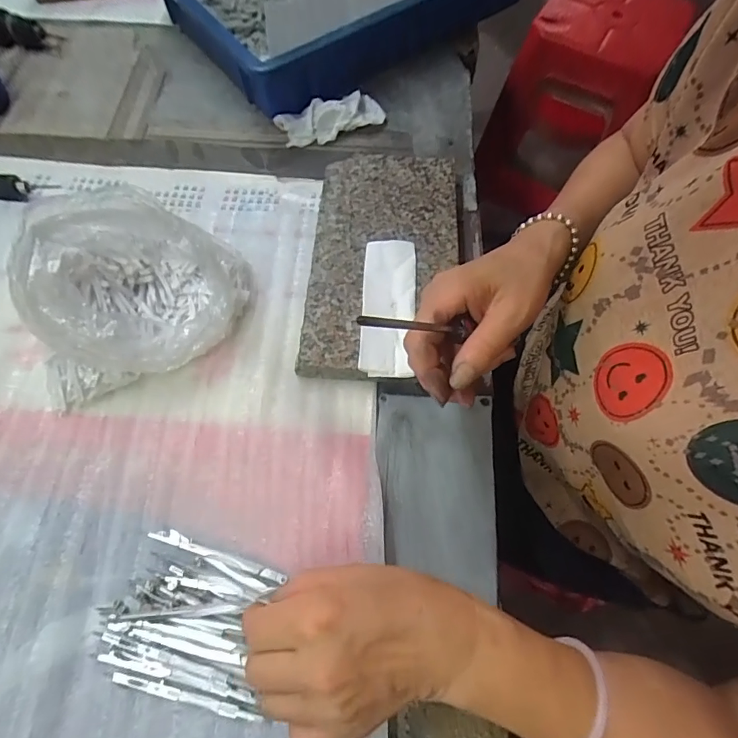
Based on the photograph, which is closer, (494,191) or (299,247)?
(299,247)

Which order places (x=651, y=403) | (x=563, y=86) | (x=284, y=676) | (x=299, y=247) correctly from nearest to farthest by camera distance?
(x=284, y=676) < (x=651, y=403) < (x=299, y=247) < (x=563, y=86)

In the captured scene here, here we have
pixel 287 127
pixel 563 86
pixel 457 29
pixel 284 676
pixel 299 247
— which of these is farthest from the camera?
pixel 563 86

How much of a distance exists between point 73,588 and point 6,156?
470 millimetres

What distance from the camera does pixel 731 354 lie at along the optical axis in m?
0.227

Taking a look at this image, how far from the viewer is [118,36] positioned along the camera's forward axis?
61.5 cm

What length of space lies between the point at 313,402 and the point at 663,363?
246 millimetres

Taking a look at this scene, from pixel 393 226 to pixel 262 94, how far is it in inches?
9.33

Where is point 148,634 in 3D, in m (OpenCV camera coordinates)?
(-0.142, 0.172, 0.292)

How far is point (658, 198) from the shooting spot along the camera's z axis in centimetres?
26.3

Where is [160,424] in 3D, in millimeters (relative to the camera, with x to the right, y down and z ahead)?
(-168, 44, 364)

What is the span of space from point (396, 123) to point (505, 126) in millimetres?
641

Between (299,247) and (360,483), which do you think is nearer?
(360,483)

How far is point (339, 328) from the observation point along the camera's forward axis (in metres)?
0.380

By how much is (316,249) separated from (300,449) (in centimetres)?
18.3

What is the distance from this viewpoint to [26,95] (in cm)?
55.5

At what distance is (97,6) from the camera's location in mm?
620

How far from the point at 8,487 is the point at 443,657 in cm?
33.1

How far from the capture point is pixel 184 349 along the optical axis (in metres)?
0.348

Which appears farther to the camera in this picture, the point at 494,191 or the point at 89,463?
the point at 494,191

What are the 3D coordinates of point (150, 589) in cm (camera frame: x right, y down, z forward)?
(-14.8, 14.9, 30.7)

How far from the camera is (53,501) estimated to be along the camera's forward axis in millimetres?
340

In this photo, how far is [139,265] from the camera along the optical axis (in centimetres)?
39.4
